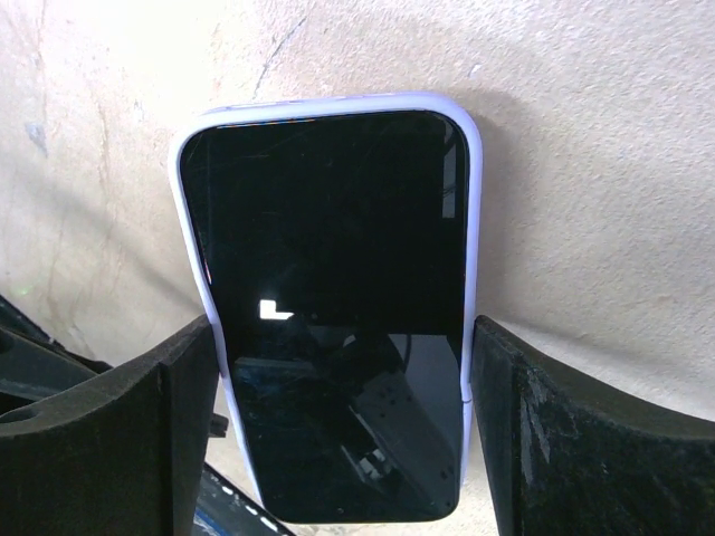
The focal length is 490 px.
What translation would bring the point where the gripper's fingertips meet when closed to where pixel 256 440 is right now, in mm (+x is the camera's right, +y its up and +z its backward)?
(-29, -38, -5)

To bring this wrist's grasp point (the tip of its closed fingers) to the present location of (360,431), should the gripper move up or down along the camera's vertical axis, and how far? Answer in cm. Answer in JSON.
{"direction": "down", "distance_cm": 3.4}

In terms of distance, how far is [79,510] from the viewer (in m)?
0.068

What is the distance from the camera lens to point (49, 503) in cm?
6.1

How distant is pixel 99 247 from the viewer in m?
0.259

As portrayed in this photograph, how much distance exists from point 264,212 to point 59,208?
0.198m

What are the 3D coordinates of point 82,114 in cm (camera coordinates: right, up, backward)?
(-12.3, 6.8, -21.3)

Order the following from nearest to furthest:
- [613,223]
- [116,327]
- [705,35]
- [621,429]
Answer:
[621,429] → [705,35] → [613,223] → [116,327]

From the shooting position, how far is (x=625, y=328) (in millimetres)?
136

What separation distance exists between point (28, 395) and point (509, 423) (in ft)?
0.500

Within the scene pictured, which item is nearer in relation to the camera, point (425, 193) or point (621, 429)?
point (621, 429)

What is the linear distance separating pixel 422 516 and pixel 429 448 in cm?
3.5

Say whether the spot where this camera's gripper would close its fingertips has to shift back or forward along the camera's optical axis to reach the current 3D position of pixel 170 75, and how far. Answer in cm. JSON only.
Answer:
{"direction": "forward", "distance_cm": 2.7}

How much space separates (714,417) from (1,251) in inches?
15.79

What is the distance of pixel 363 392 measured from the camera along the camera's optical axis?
0.476 ft

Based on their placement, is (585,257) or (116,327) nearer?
(585,257)

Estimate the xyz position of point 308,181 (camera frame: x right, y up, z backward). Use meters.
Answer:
(-0.012, 0.021, -0.119)

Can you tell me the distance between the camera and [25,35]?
207mm

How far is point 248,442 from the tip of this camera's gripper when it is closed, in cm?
5.0

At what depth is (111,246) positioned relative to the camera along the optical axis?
9.97 inches

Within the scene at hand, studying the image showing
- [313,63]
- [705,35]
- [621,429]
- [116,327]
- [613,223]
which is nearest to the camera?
[621,429]

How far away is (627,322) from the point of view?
135 mm

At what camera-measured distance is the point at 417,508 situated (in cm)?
16.9

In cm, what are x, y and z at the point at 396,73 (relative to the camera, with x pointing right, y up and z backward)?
(1.1, 5.4, -13.5)

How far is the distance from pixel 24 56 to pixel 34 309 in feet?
0.672

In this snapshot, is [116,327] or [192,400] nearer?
[192,400]

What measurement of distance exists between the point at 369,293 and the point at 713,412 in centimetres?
10.2
